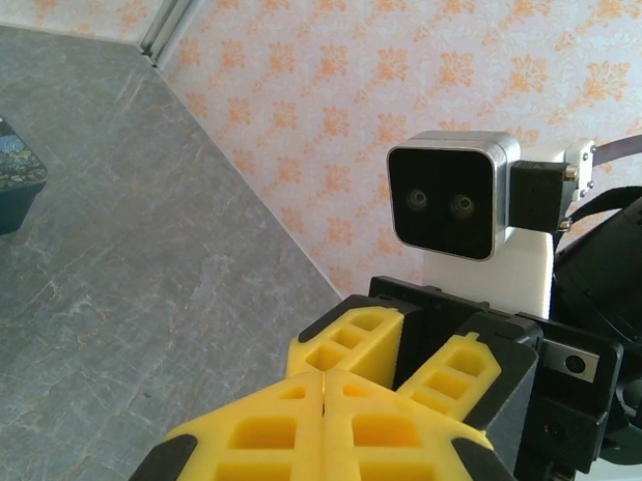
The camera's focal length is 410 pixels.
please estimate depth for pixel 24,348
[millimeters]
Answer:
320 millimeters.
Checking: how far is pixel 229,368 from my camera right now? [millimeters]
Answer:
445 millimeters.
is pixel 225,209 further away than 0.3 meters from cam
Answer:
Yes.
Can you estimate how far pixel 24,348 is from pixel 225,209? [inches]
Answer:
12.8 inches.
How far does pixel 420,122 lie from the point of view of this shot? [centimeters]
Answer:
62.2 centimeters.
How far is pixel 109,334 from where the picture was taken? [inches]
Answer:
14.7 inches.
